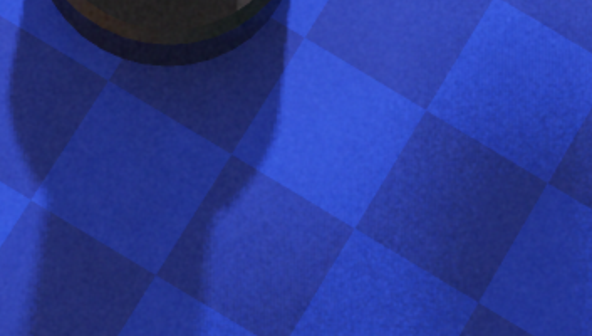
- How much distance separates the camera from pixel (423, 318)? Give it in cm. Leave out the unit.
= 74.8
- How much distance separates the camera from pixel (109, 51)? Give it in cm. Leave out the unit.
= 75.5
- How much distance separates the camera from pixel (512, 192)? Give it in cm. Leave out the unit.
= 76.1
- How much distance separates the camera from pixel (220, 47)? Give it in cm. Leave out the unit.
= 75.0
